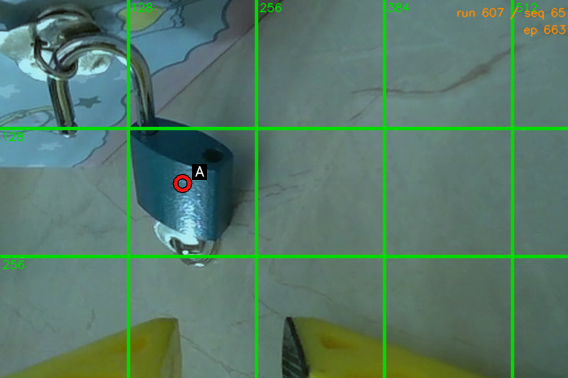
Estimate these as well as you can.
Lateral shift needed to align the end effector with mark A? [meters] Left 0.011 meters.
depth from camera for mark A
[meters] 0.108 meters.
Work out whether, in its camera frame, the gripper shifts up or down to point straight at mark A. Up.
